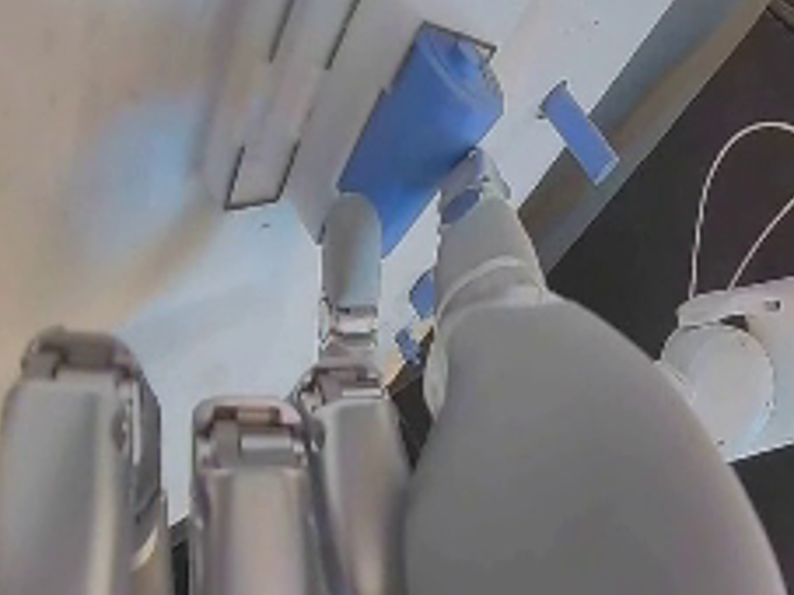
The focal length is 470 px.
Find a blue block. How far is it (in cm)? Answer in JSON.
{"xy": [445, 96], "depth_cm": 11.3}
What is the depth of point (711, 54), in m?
0.451
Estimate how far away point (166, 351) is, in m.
0.161
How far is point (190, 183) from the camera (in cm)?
11.4
